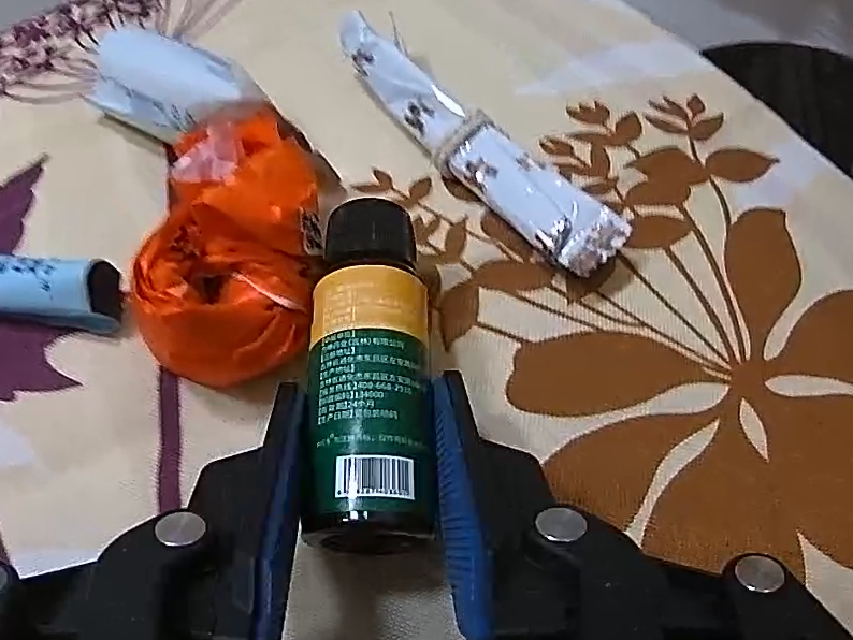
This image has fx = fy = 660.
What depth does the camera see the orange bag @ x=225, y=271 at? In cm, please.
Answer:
Approximately 13.5 centimetres
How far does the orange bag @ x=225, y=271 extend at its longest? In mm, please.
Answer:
Approximately 60 millimetres
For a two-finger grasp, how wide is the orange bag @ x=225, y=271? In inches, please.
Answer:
Approximately 1.4 inches
